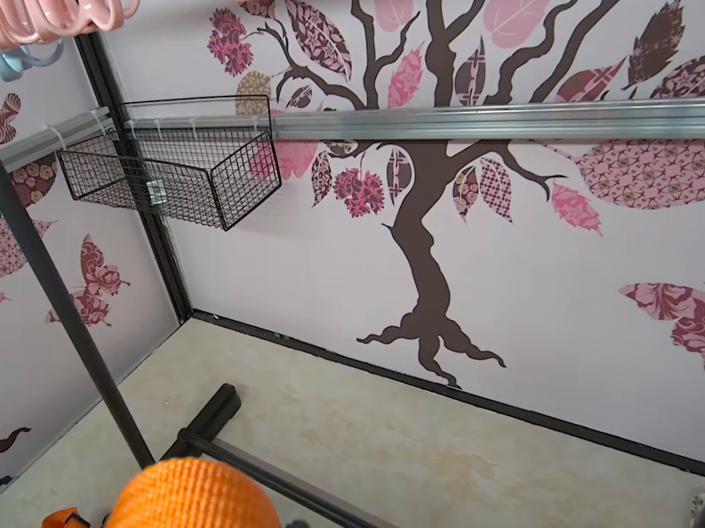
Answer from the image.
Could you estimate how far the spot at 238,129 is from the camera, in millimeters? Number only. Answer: 732
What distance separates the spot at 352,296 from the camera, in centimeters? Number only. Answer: 82.4
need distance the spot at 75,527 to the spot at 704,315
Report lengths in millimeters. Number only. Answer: 824
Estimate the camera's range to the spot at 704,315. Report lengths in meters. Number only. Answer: 0.612
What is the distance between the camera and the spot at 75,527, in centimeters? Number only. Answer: 51.3
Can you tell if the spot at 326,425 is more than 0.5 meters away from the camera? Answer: yes
